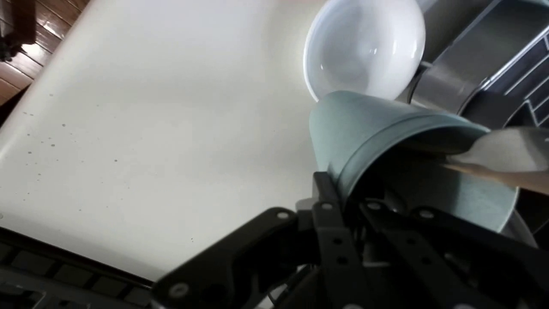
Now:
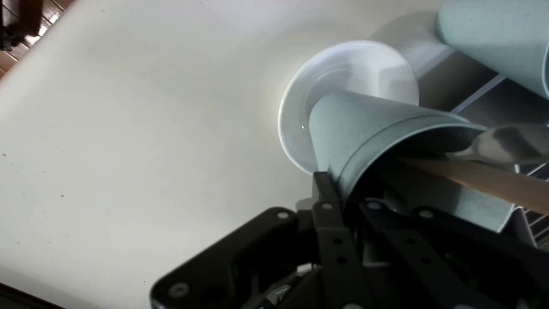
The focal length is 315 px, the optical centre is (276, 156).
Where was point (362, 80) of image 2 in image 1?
[372, 21]
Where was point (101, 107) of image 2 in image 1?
[145, 70]
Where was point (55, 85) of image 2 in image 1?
[104, 53]
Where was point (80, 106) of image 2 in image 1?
[127, 72]
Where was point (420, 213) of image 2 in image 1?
on the gripper
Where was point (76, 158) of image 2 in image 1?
[127, 122]
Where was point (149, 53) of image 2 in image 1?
[183, 14]
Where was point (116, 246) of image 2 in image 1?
[166, 205]
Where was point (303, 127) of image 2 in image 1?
[324, 71]
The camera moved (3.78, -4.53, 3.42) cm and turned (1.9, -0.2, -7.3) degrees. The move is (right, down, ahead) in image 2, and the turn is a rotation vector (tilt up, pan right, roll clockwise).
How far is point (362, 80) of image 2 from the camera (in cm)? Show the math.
Same point in image 1: (372, 21)
Lens distortion: small
With the camera's turn undone = (372, 21) rotated by (-1.9, 0.2, 7.3) degrees = (387, 46)
Disparity in y = 46 − 80 = -34 px
Pixels from centre = 46 − 156 = -110 px
Depth = (focal length × move down − pixels from centre × move ahead) ÷ disparity = (315 × (-4.53) − (-110) × 3.42) ÷ (-34) = (-1426.95 − (-376.2)) ÷ (-34) = -1050.75 ÷ (-34) = 30.9 cm
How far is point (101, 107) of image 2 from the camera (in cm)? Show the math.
Same point in image 1: (145, 70)
Lens distortion: small
With the camera's turn undone = (145, 70) rotated by (-1.9, 0.2, 7.3) degrees = (159, 66)
Disparity in x = 159 − 101 = 58 px
Pixels from centre = 159 − 276 = -117 px
Depth = (focal length × move right − pixels from centre × move ahead) ÷ disparity = (315 × 3.78 − (-117) × 3.42) ÷ 58 = (1190.7 − (-400.14)) ÷ 58 = 1590.84 ÷ 58 = 27.4 cm
